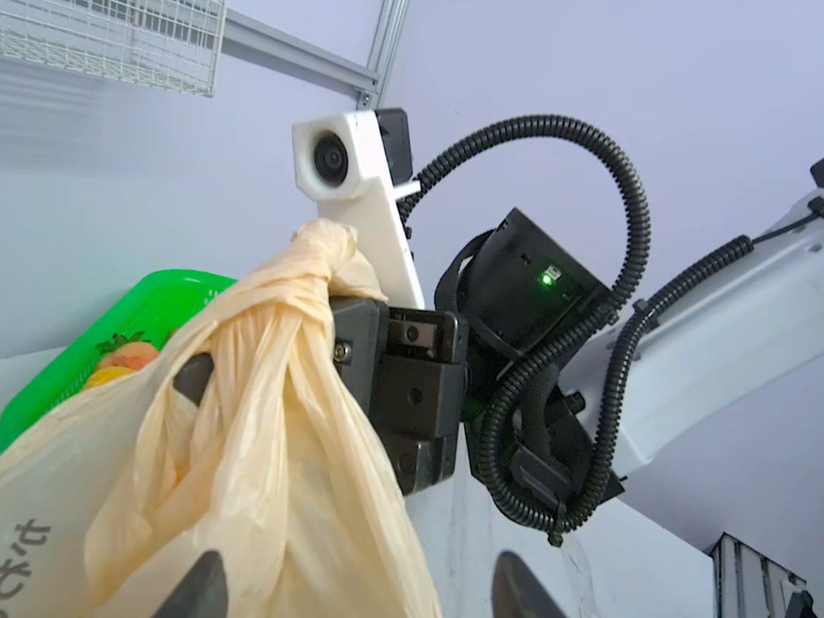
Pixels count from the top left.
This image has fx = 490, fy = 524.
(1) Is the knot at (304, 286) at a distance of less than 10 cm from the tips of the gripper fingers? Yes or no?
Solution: yes
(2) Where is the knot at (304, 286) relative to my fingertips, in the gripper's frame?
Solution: left by 1.6 cm, up by 3.1 cm, forward by 6.3 cm
